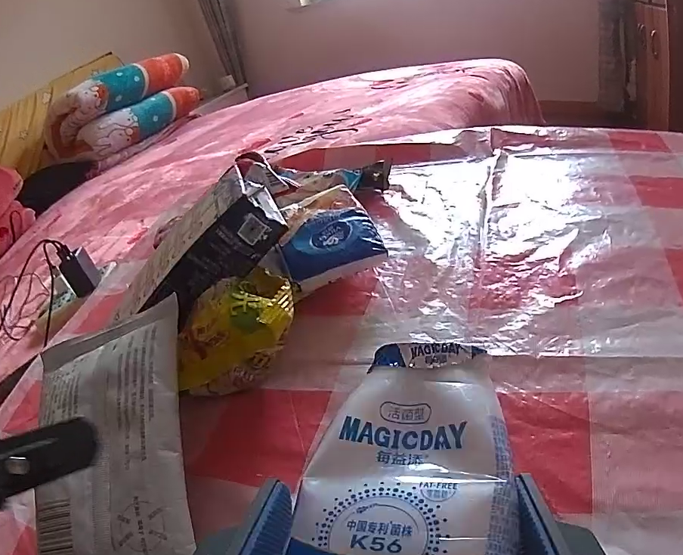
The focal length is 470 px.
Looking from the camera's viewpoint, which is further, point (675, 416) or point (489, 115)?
point (489, 115)

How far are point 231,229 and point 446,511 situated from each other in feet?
0.60

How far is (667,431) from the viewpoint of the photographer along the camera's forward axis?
137 millimetres

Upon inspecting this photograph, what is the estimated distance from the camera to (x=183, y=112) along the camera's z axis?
217.1cm

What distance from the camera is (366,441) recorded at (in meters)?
0.12

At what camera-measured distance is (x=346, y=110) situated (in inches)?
44.75

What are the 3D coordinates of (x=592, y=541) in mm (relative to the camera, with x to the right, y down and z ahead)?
(50, 52, 73)

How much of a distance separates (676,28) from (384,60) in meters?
1.81

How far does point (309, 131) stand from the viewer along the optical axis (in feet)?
3.40

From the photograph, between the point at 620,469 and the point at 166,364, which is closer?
the point at 620,469

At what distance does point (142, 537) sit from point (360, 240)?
18.7 cm

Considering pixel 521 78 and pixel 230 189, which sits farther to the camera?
pixel 521 78

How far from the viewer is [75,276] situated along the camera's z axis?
2.115 feet

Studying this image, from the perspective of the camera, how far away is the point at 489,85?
1.16 m

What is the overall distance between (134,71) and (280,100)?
83.8cm

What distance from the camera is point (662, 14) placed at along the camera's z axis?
105.1cm

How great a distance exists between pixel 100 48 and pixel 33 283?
6.657 feet

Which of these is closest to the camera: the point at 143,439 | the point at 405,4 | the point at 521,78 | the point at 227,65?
the point at 143,439

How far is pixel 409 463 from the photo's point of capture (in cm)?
10.6

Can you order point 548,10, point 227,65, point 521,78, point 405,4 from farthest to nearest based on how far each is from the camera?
point 227,65 > point 405,4 > point 548,10 > point 521,78

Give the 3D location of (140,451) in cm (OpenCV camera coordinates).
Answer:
(-8.7, 6.8, 17.4)

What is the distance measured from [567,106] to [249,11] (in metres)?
2.05

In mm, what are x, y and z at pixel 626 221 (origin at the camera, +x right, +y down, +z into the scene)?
(178, -43, 257)
